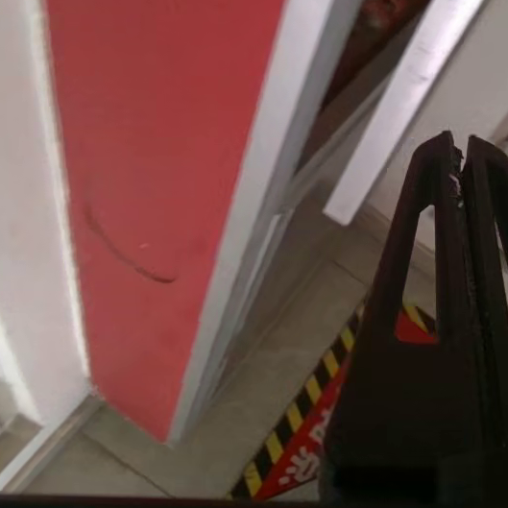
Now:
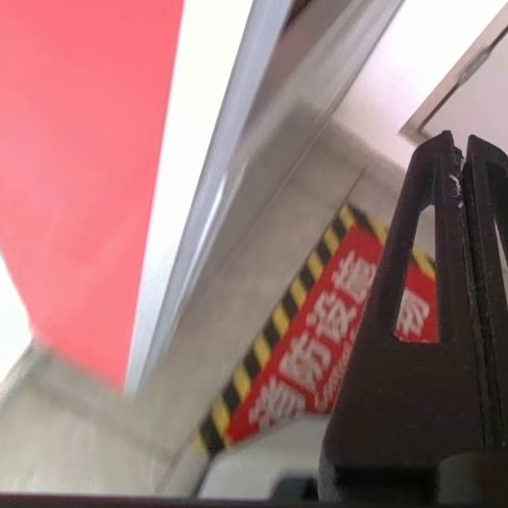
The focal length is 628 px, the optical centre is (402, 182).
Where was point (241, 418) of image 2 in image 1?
[272, 482]
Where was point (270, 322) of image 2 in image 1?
[303, 391]
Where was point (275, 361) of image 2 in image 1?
[306, 429]
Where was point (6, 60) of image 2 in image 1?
[132, 119]
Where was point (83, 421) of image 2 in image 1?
[124, 476]
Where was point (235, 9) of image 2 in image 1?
[294, 79]
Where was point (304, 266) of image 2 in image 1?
[338, 339]
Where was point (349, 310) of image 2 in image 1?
hidden
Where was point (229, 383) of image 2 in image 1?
[262, 449]
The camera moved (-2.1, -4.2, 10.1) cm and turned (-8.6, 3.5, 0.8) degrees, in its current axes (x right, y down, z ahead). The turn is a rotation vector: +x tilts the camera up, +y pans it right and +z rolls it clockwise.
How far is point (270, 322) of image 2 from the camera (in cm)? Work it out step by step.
Same point in image 1: (303, 391)
Lens distortion: small
With the camera's turn undone = (303, 391) rotated by (8.6, -3.5, -0.8) degrees = (270, 294)
Shift in y = 294 - 322 = -28 px
Pixels from centre = 294 - 182 = 112 px
Depth = (focal length * move down - pixels from centre * move ahead) / shift = (628 * (-4.2) - 112 * 10.1) / (-28) = (-2637.6 - 1131.2) / (-28) = -3768.8 / (-28) = 134.6 cm
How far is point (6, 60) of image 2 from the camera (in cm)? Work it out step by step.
Same point in image 1: (132, 119)
Lens distortion: small
With the camera's turn undone = (132, 119) rotated by (8.6, -3.5, -0.8) degrees = (76, 23)
Shift in x = 76 - 6 = 70 px
Pixels from centre = 76 - 402 = -326 px
Depth = (focal length * move right - pixels from centre * move ahead) / shift = (628 * (-2.1) - (-326) * 10.1) / 70 = (-1318.8 - (-3292.6)) / 70 = 1973.8 / 70 = 28.2 cm
